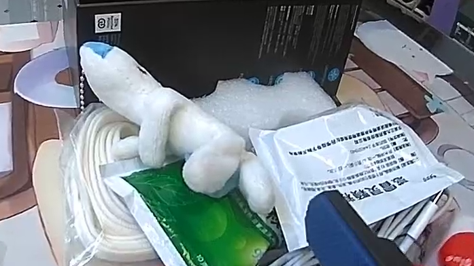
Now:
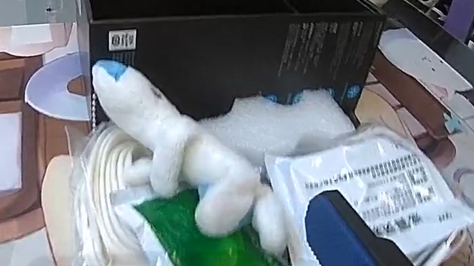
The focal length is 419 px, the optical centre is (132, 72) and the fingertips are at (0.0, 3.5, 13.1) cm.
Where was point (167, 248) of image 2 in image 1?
[157, 216]
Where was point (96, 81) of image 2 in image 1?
[84, 61]
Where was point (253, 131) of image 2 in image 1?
[236, 110]
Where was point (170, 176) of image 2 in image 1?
[157, 145]
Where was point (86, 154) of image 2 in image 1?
[75, 133]
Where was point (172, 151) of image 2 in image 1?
[158, 121]
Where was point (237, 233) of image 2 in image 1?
[224, 198]
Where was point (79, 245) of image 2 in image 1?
[71, 219]
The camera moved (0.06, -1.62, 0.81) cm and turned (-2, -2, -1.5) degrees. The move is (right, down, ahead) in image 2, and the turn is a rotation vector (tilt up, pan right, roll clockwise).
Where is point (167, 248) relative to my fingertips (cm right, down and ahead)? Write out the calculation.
In image 1: (157, 216)
Lens distortion: too large to triangulate
Depth ~ 14.5 cm
Right of the camera ~ 1.3 cm
Down from the camera ~ 6.5 cm
From the fingertips = (right, down, depth) - fingertips = (1.3, 6.5, 14.5) - (0.0, 3.5, 13.1) = (1.3, 3.0, 1.4) cm
Between the fingers? no
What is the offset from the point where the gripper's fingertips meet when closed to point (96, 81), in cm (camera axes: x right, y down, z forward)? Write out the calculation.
In image 1: (84, 61)
Lens distortion: small
Corrected for the turn = (84, 61) rotated by (2, 2, 1.5) degrees = (99, 45)
Shift in y = 45 - 81 = -36 px
Pixels from centre = 45 - 72 = -27 px
Depth = (focal length * move down - pixels from centre * move ahead) / shift = (419 * (-1.62) - (-27) * 0.81) / (-36) = (-678.78 - (-21.87)) / (-36) = -656.91 / (-36) = 18.2 cm
Right of the camera = (x - centre x) * depth / focal length = (96 - 132) * 18.2 / 419 = -1.6 cm
Down from the camera = (y - centre y) * depth / focal length = (81 - 72) * 18.2 / 419 = 0.4 cm
From the fingertips = (right, down, depth) - fingertips = (-1.6, 0.4, 18.2) - (0.0, 3.5, 13.1) = (-1.6, -3.1, 5.1) cm
Between the fingers? no
